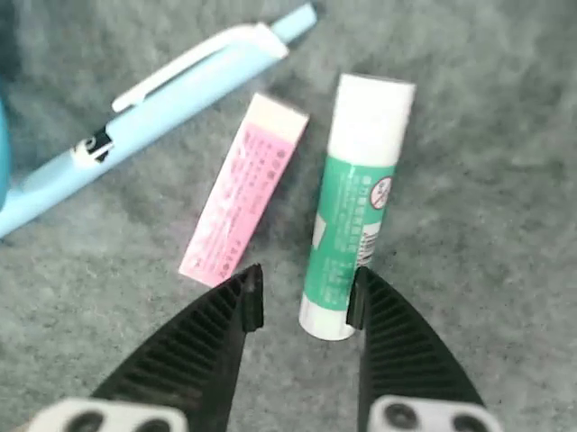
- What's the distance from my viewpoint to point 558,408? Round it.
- 17cm.
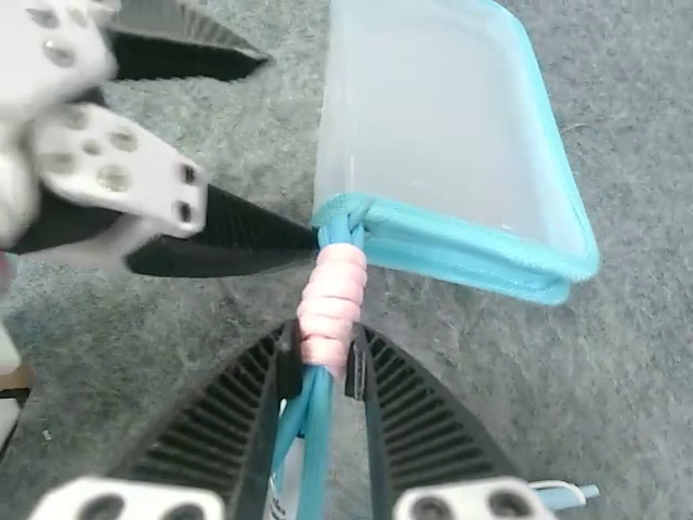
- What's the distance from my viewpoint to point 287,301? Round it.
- 26cm.
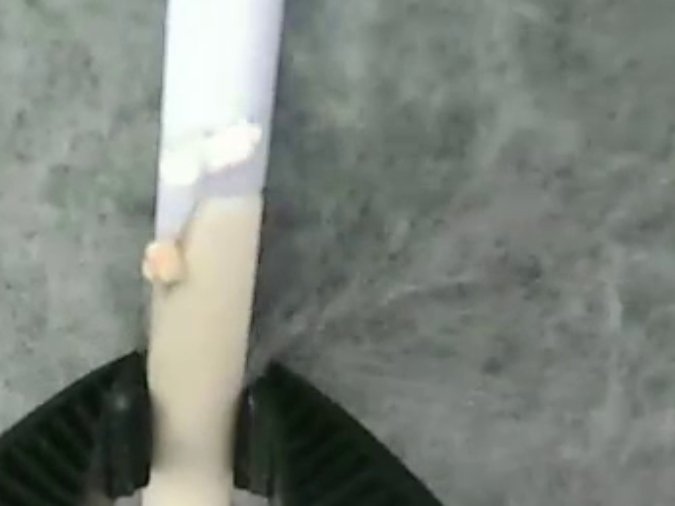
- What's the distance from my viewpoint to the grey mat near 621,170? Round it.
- 11cm.
